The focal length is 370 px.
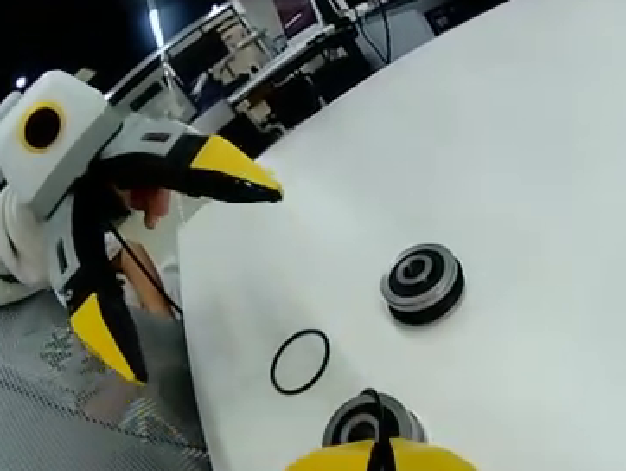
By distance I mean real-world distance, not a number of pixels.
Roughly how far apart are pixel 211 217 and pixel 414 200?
1.155 ft

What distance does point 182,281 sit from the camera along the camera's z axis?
1.389 feet

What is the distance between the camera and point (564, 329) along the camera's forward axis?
126 mm

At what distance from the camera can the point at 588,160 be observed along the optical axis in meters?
0.184

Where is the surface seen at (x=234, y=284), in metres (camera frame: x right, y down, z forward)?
(-0.073, 0.044, 0.332)

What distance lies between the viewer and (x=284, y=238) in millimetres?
337

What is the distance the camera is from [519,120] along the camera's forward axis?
0.261 m

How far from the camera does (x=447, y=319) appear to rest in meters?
0.169

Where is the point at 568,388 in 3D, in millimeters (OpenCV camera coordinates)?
(97, 58, 107)

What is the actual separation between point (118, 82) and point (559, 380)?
5.847 metres

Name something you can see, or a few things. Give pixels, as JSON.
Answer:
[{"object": "ring", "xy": [303, 361]}]

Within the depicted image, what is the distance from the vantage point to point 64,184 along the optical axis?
0.182 metres

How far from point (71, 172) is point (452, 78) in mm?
423

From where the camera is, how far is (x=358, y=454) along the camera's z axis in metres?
0.085

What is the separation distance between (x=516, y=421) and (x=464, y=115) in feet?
0.955

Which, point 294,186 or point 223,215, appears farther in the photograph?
point 223,215

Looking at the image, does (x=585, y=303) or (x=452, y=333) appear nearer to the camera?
(x=585, y=303)

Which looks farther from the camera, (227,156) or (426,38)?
(426,38)
